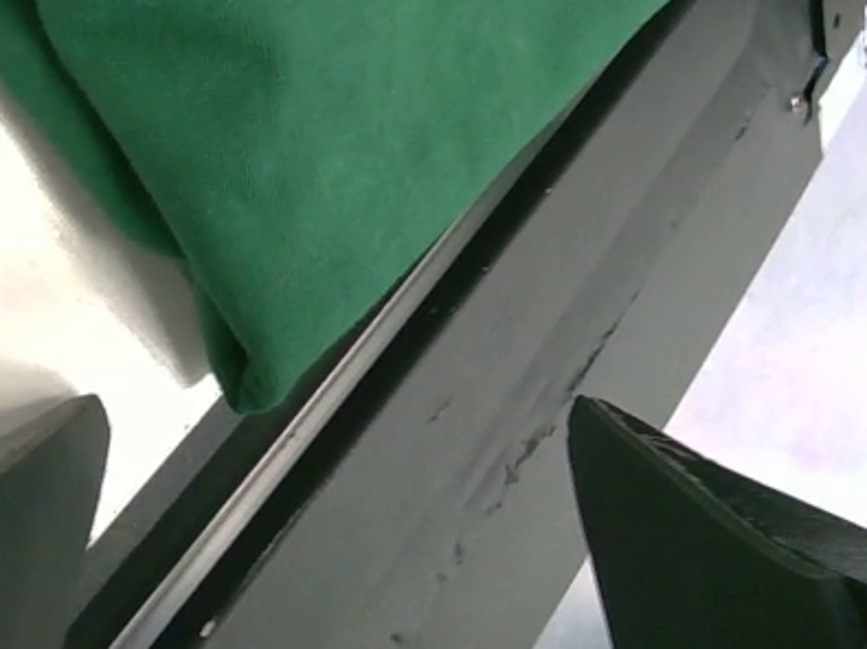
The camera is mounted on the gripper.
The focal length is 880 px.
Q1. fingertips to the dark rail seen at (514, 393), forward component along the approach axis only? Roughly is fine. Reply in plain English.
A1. The dark rail seen at (514, 393) is 5cm ahead.

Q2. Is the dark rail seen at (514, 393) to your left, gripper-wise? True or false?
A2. false

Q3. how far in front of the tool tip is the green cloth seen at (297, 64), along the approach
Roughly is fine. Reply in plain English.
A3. Estimated 3cm.

